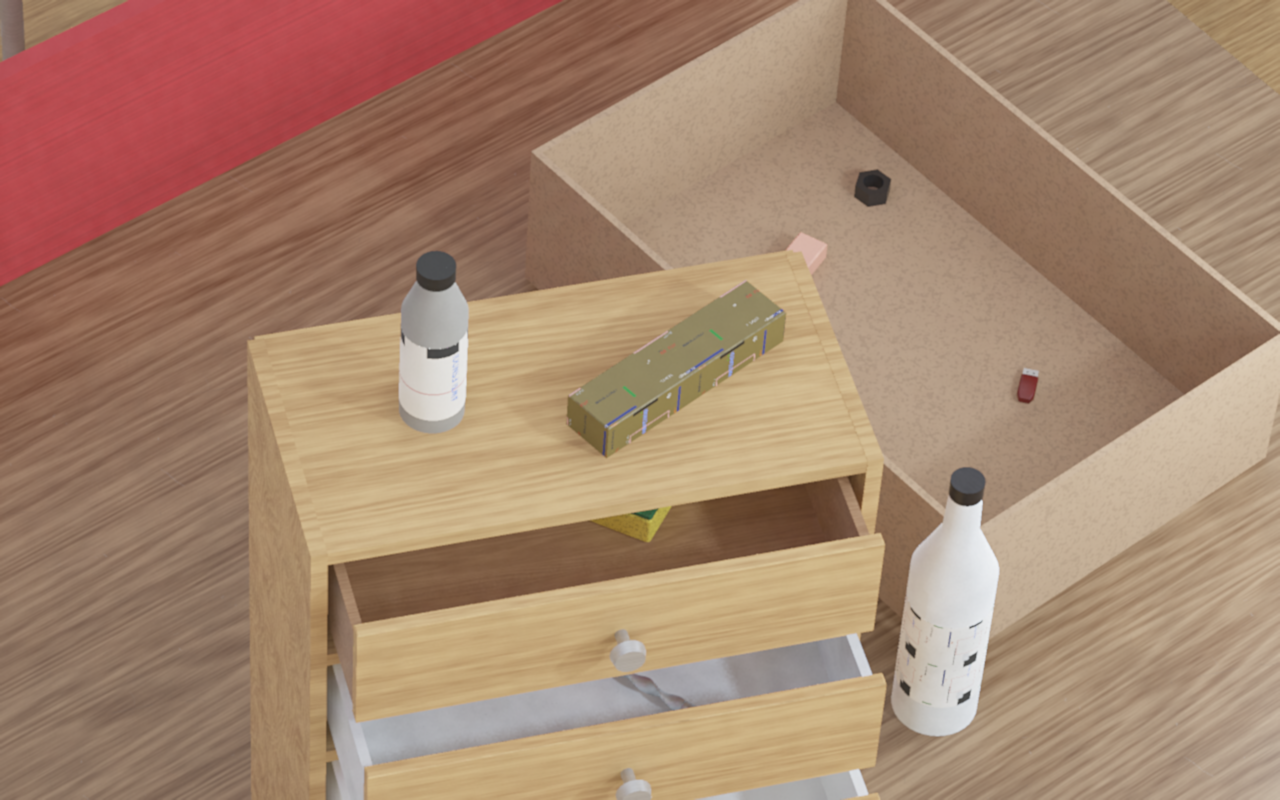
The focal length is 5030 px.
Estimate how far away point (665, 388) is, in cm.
382.8
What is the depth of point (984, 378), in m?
4.728
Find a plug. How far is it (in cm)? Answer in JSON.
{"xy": [1027, 386], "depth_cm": 471.1}
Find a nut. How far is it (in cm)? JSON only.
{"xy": [871, 194], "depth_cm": 485.8}
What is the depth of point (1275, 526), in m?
4.627
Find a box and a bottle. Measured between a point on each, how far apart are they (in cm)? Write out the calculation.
Box: pixel (675, 368), depth ≈ 384.2 cm
Bottle: pixel (947, 616), depth ≈ 432.0 cm
Difference across the image ≈ 31.7 cm
Depth difference = 432.0 - 384.2 = 47.8 cm
Total distance = √(difference across the image² + depth difference²) = √(31.7² + 47.8²) = 57.4 cm
